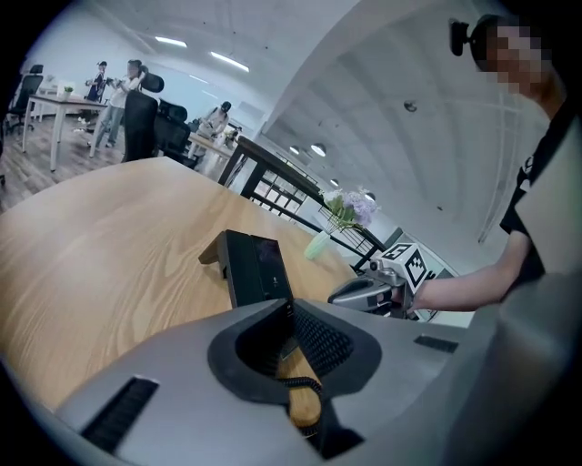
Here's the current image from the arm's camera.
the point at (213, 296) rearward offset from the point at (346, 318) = 12.6 centimeters
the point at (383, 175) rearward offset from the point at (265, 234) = 368.3 centimeters
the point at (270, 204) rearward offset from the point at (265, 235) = 31.9 centimeters
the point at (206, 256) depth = 20.1 centimeters
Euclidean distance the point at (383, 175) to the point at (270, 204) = 518.5 centimeters
